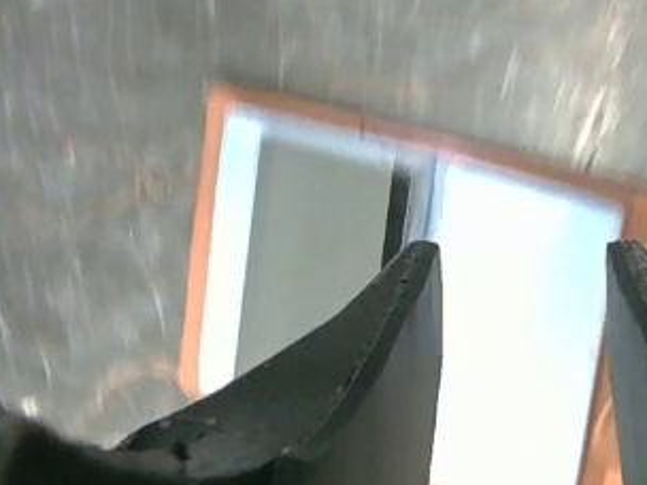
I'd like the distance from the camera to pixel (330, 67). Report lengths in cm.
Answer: ~28.5 cm.
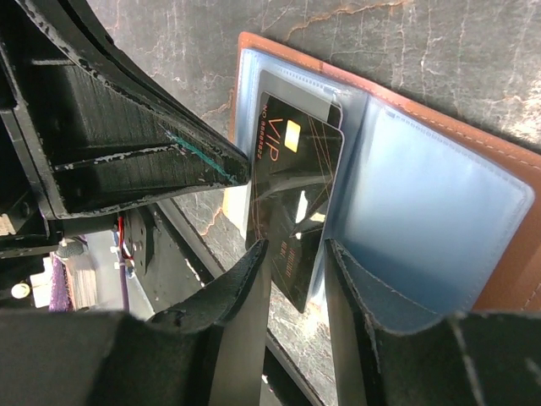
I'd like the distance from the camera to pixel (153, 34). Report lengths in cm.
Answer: ~28.8 cm.
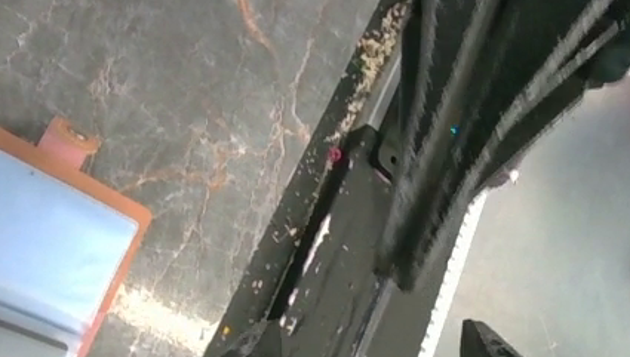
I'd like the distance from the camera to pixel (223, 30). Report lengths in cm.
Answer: ~40.8 cm.
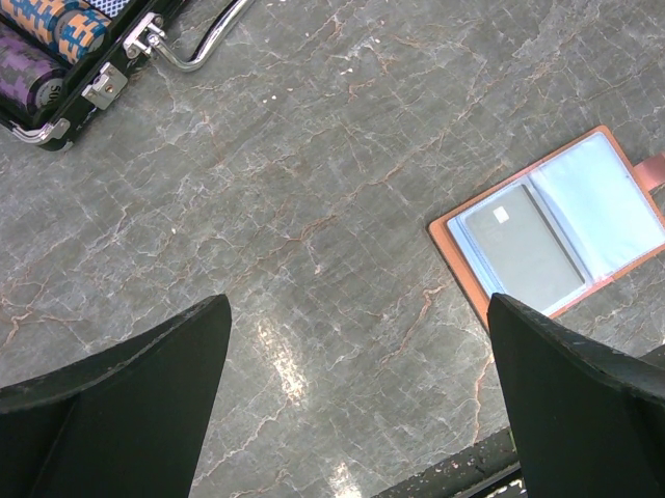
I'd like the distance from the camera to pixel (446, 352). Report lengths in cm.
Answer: ~31.7 cm.
